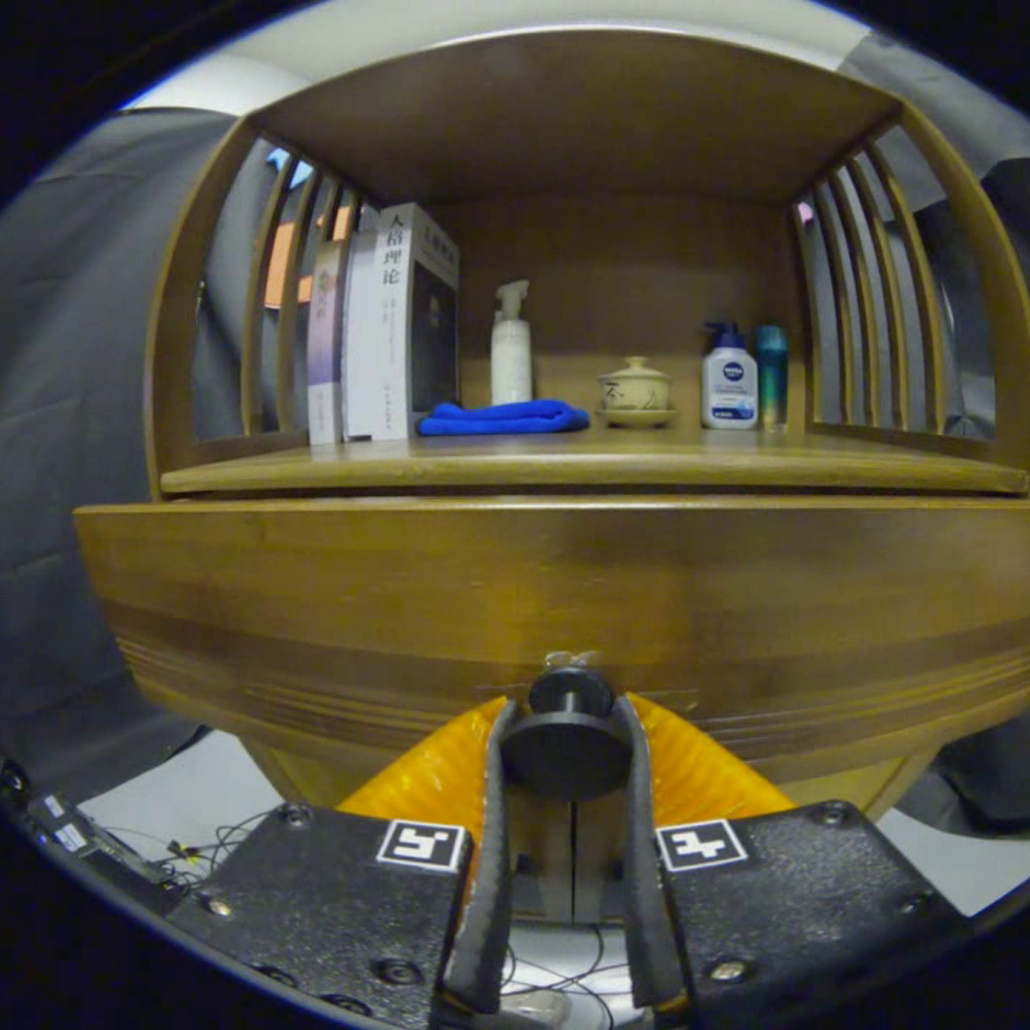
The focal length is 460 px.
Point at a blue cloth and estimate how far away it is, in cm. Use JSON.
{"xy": [534, 417], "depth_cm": 38.5}
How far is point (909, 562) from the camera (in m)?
0.130
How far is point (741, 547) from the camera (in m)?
0.132
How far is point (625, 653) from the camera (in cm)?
14.1
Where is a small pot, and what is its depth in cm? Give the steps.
Location: (635, 388)
Opposite edges: (600, 384), (670, 384)
Size in pixels = 670 − 600 = 70 px
Physical size ≈ 7.0 cm
Depth = focal length × physical size ÷ size in pixels = 460 × 7.0 ÷ 70 = 46.0 cm
